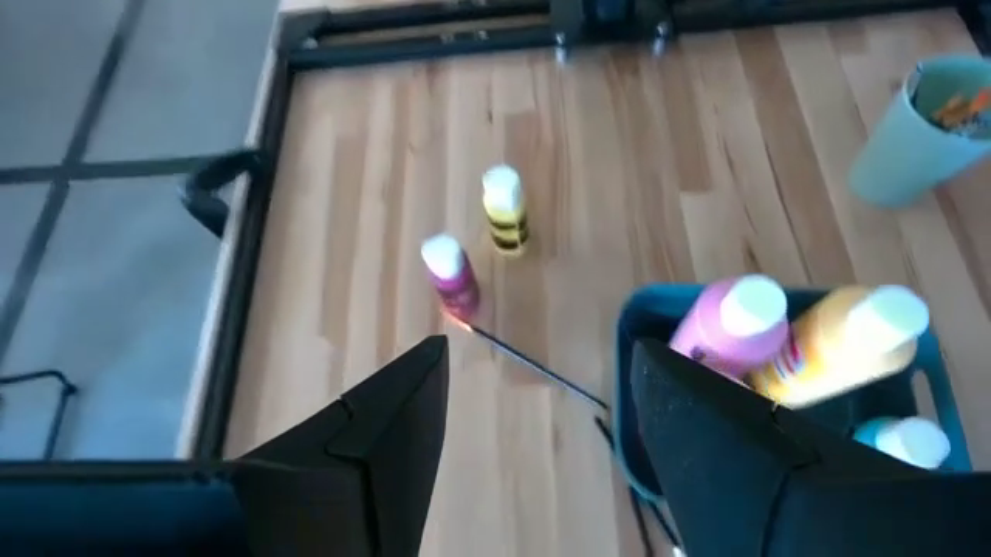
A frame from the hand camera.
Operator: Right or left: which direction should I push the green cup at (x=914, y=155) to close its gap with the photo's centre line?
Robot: left
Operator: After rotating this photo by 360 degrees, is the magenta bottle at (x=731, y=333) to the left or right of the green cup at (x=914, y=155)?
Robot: left
